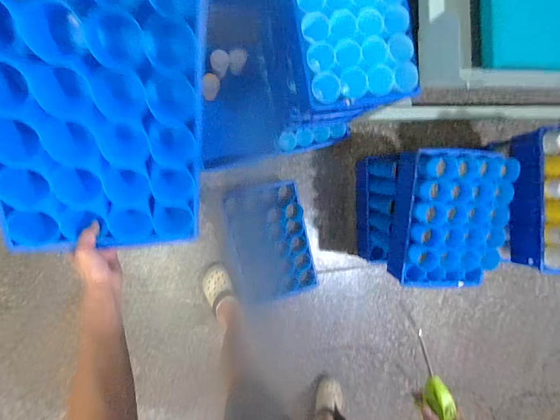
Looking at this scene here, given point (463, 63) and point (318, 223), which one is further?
point (318, 223)

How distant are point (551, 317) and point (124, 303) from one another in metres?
1.816

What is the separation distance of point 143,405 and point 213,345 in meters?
0.319

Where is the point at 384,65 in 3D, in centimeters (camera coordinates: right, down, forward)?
(23.3, -32.2, 73.8)

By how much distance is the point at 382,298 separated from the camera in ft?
4.389

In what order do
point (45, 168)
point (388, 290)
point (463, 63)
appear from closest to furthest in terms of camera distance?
point (45, 168), point (463, 63), point (388, 290)

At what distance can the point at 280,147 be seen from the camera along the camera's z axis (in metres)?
1.134

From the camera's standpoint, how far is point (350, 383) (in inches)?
51.65

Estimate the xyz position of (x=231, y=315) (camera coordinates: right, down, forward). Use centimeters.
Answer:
(-18.2, 39.2, 119.9)

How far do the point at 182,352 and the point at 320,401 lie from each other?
0.542 metres

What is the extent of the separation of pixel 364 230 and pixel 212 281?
1.935 feet

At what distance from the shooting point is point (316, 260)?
49.79 inches

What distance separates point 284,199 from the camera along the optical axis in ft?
3.698

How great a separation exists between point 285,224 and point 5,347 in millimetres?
1018

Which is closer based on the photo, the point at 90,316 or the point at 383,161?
the point at 90,316

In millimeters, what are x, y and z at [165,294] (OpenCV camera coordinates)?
(-409, 299, 1139)

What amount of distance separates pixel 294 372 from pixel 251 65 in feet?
3.635

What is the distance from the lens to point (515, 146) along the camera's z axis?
999 mm

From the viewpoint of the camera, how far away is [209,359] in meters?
1.205

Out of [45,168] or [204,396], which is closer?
[45,168]

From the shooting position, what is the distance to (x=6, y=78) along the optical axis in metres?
0.346

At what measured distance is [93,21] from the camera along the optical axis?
39.1 cm

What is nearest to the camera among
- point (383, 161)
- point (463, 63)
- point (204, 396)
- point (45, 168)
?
point (45, 168)
